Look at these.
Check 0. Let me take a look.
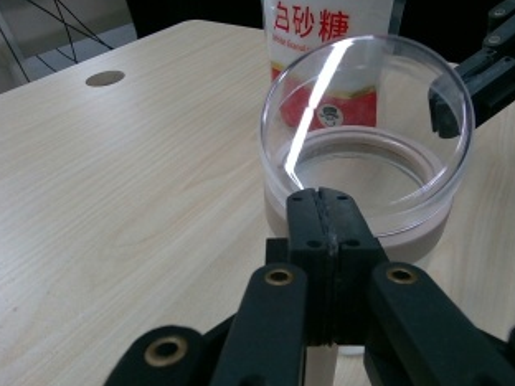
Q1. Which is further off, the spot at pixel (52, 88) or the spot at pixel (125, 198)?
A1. Of the pair the spot at pixel (52, 88) and the spot at pixel (125, 198), the one farther out is the spot at pixel (52, 88).

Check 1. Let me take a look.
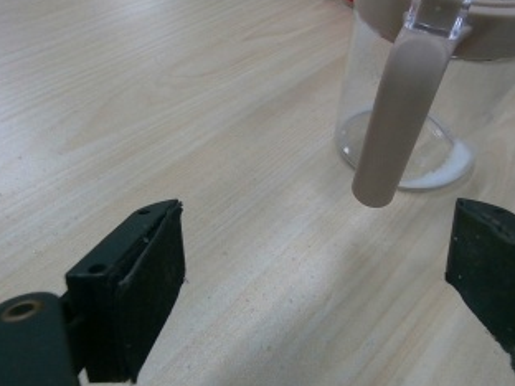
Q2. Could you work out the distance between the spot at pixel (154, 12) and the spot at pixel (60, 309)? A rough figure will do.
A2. The distance of the spot at pixel (154, 12) from the spot at pixel (60, 309) is about 12 inches.

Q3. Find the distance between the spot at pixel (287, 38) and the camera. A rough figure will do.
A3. From the viewpoint of this photo, the spot at pixel (287, 38) is 11 inches away.

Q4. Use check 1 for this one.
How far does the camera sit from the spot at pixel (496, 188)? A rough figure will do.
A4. In camera coordinates, the spot at pixel (496, 188) has a depth of 7 inches.

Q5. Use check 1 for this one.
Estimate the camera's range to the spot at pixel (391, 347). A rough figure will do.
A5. Relative to the camera, the spot at pixel (391, 347) sits at a depth of 5 inches.

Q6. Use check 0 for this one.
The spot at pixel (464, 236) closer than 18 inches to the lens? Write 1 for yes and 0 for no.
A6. 1

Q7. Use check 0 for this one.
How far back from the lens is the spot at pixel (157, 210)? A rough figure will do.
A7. Seen from the camera, the spot at pixel (157, 210) lies at a depth of 11 inches.

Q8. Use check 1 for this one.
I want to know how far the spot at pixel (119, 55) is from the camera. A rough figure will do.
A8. The spot at pixel (119, 55) lies at roughly 11 inches from the camera.

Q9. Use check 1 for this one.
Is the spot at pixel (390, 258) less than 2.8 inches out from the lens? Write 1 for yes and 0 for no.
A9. 0

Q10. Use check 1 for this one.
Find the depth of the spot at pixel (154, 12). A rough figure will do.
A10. From where the picture was taken, the spot at pixel (154, 12) is about 13 inches away.

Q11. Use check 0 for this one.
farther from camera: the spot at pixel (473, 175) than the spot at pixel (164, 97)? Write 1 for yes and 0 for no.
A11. 0

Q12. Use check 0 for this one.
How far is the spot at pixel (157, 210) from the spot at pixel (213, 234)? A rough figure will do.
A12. Taking depth into account, the spot at pixel (157, 210) and the spot at pixel (213, 234) are 2 inches apart.

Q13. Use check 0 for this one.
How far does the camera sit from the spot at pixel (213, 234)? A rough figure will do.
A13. The spot at pixel (213, 234) is at a depth of 10 inches.

